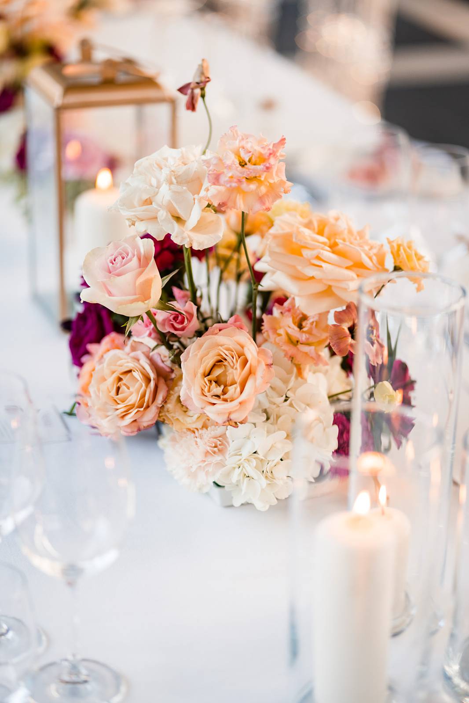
Input: Tell me how wide the pillar candle in lantern at (97, 216) is.
Output: 5.6 centimetres
Input: Can the hand, opened 70 centimetres, get around the floral centerpiece at (239, 343)? True or false?
Output: True
Input: Checking: how far is the pillar candle in lantern at (97, 216) from my camera right now?
Output: 134.5 centimetres
Input: Tell me the actual length of the lantern glass panel at (42, 201).
Output: 25.2 centimetres
Input: The length of the white candle at (401, 549) is what?
Output: 8.8 centimetres
Input: Okay, the floral centerpiece at (239, 343) versus the lantern glass panel at (42, 201): which one's closer to the camera?
Output: The floral centerpiece
Input: what is distance of the white candle at (401, 549) to the camera
Output: 87.2 centimetres
